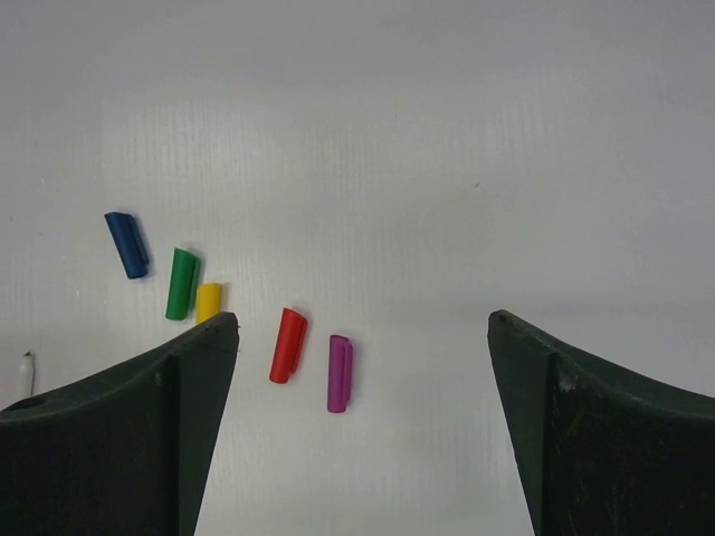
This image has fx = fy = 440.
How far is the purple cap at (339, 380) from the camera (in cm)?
24.3
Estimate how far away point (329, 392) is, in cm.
24.2
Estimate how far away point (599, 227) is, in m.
0.230
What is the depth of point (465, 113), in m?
0.240
